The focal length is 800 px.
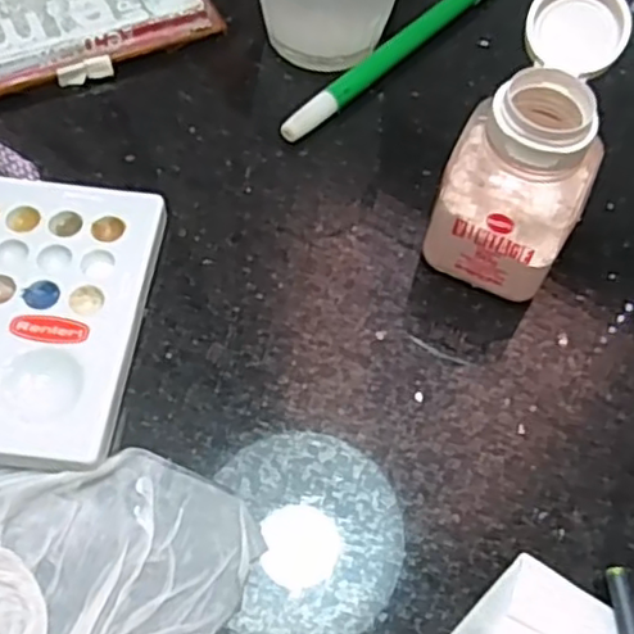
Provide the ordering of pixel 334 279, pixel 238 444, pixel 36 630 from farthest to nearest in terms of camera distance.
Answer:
1. pixel 334 279
2. pixel 238 444
3. pixel 36 630

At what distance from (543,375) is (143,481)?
0.415ft

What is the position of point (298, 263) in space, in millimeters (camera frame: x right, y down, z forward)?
(-6, -18, 266)

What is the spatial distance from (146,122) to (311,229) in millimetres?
76

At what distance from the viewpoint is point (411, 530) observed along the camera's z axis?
22.3 centimetres

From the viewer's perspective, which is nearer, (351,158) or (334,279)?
(334,279)

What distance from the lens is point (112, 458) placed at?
0.225m

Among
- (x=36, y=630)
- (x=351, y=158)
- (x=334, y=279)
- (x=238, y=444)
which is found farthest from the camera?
(x=351, y=158)

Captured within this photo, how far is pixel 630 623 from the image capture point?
0.678 feet

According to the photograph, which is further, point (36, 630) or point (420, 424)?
point (420, 424)

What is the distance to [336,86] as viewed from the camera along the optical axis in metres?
0.296

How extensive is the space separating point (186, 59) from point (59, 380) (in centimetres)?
14.6

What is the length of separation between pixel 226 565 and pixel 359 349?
7.7 cm

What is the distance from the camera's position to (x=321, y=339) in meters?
0.252

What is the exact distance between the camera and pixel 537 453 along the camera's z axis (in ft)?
0.777

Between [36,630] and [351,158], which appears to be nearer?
[36,630]

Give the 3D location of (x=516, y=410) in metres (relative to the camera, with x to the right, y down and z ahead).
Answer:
(0.061, 0.029, 0.244)

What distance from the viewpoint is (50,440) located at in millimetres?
221

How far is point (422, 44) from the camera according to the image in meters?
0.316

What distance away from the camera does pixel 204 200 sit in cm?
27.7

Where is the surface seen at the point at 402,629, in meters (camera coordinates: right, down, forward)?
(0.023, 0.082, 0.209)

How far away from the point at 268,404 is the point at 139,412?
3.8 centimetres

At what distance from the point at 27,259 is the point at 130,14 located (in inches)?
4.38
